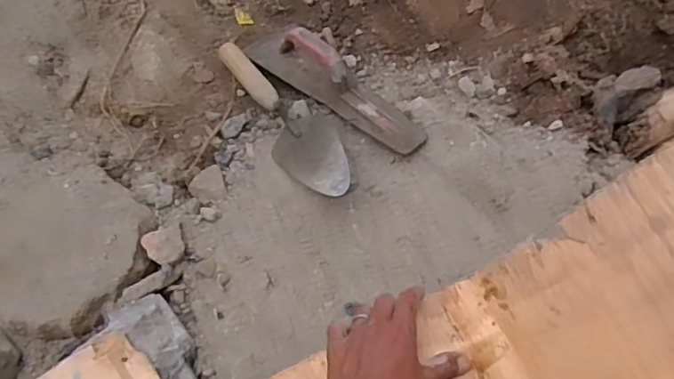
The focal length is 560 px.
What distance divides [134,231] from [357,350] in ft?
1.160

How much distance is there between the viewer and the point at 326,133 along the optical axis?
2.516 ft

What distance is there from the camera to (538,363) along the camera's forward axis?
1.574ft

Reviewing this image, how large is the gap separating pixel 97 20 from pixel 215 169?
331 millimetres

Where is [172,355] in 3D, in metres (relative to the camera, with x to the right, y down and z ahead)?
(-0.182, 0.184, 0.626)

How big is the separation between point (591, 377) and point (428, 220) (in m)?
0.303

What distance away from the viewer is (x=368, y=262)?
681mm

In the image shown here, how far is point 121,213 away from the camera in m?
0.696

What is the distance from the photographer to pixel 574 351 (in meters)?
0.447

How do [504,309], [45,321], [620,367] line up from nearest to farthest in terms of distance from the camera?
[620,367] → [504,309] → [45,321]

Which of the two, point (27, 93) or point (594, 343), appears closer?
point (594, 343)

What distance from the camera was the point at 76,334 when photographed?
0.648m

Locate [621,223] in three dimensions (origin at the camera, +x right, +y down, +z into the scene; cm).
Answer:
(20.0, 2.4, 39.8)

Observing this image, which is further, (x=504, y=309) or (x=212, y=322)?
(x=212, y=322)

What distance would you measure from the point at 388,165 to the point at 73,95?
1.526 feet

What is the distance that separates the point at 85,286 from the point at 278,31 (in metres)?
0.458

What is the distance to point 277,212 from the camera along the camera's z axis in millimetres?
718

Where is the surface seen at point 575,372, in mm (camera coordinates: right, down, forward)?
(191, 146, 450)

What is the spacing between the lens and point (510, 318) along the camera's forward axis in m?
0.497

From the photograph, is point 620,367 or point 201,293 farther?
point 201,293

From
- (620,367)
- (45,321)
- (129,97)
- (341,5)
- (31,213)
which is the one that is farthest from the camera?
(341,5)

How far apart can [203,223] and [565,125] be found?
1.710 feet

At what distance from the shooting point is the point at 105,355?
61.2 centimetres
